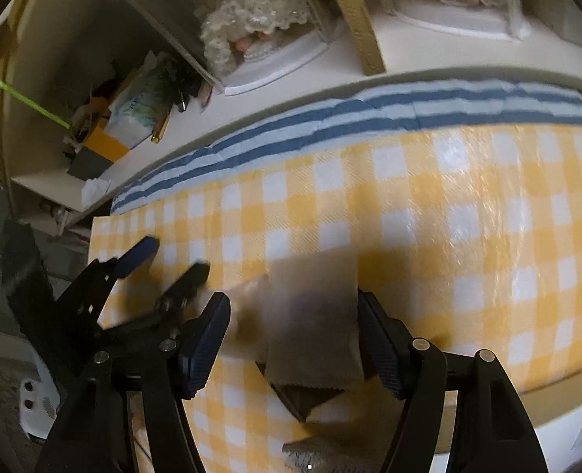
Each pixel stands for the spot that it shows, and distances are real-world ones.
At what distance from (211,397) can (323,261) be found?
14.3 cm

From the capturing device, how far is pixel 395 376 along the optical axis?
6.3 centimetres

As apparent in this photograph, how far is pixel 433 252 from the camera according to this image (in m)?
0.113

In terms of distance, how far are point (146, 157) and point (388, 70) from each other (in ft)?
1.063

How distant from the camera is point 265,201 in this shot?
165mm

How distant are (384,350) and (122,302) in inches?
11.01

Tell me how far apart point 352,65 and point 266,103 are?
8.4 centimetres

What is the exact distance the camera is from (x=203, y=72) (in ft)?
0.708

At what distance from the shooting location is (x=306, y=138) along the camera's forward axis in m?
0.160

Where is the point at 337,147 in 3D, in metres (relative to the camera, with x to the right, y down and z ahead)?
(0.030, -0.056, 0.146)

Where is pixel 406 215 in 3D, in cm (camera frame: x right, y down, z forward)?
(6.3, -1.1, 12.2)

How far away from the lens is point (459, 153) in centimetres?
10.9

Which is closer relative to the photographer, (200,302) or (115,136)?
(200,302)

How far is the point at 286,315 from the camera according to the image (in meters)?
0.141

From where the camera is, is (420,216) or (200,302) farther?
(200,302)

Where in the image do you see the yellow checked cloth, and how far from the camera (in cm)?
(474,227), 10.4 cm

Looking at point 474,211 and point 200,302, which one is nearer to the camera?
point 474,211

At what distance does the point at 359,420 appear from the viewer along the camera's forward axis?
0.112 m

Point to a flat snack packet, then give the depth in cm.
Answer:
[314,325], 12.9 cm
